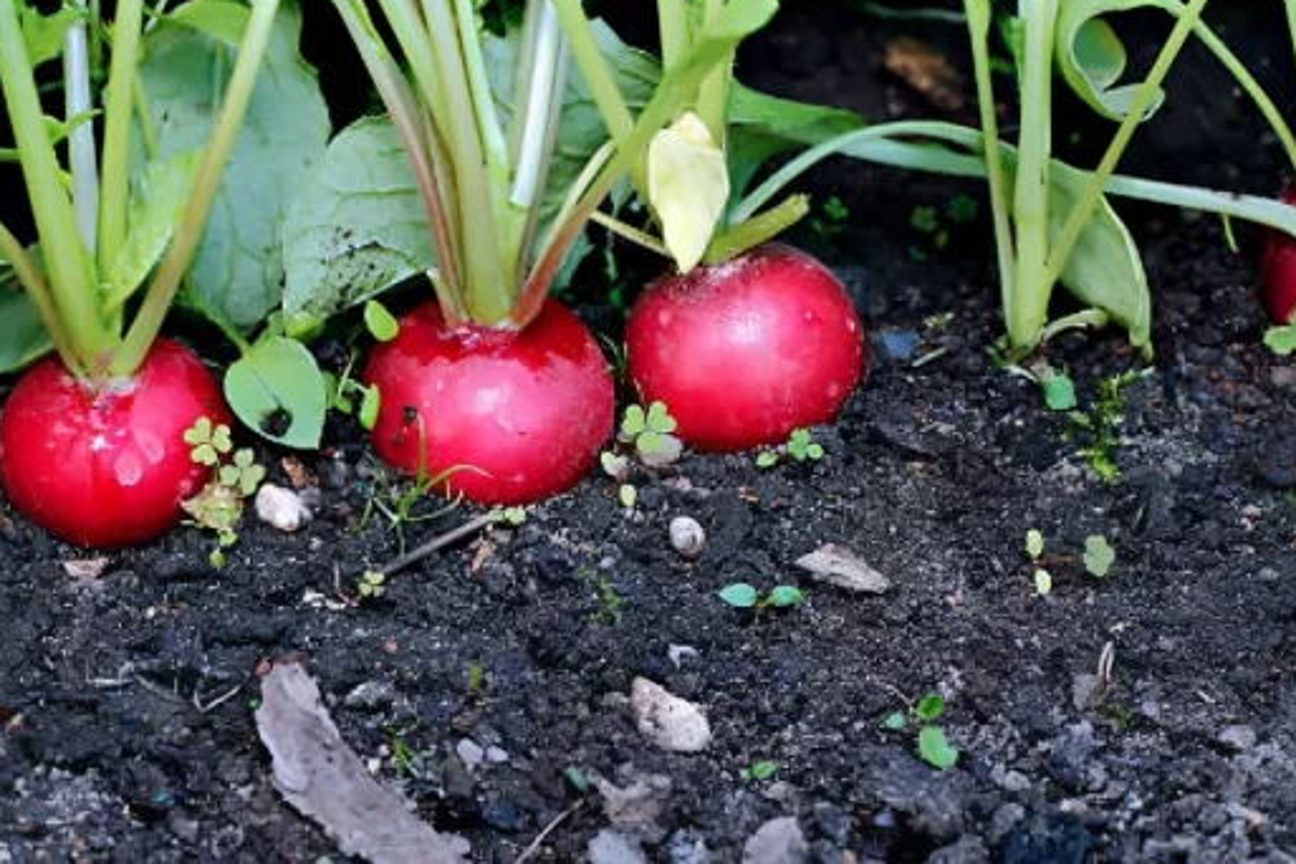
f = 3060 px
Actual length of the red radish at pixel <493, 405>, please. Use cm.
3.2
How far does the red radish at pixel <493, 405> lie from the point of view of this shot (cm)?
39.7
